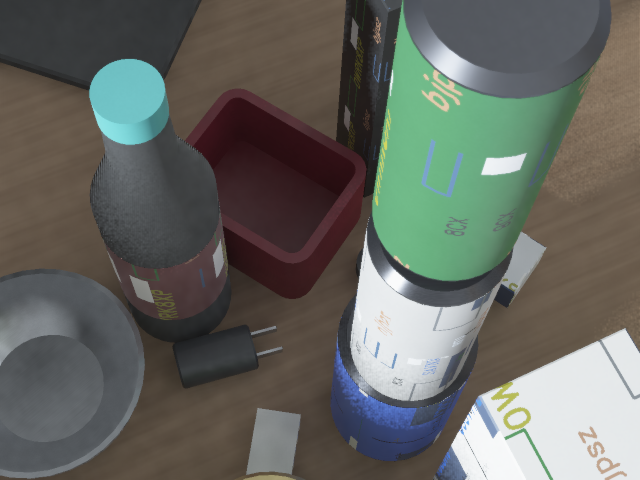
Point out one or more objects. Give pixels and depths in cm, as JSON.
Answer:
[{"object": "bin", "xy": [278, 190], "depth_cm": 69.4}, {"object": "can", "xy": [477, 124], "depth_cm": 29.6}]

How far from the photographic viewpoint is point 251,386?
2.129 feet

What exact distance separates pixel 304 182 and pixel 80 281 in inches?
5.91

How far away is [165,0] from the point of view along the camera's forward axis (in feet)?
2.421

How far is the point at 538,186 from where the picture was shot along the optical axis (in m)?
0.350

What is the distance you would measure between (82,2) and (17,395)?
25.8cm

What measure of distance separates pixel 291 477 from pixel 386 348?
3.80 inches

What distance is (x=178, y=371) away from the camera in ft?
2.071

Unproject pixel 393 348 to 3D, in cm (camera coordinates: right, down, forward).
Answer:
(2.9, 4.3, 45.7)

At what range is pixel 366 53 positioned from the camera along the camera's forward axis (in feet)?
1.874

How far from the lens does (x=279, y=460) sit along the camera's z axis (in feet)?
2.036

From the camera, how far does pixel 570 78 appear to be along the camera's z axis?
0.928 ft

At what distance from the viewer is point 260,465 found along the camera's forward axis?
61.9cm

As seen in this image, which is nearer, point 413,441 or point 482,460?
point 482,460

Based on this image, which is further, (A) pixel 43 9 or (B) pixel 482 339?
(A) pixel 43 9

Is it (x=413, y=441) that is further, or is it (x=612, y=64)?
(x=612, y=64)

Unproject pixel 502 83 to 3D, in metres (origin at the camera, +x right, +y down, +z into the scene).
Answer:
(0.045, -0.038, 0.280)

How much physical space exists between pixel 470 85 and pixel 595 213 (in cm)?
43.5
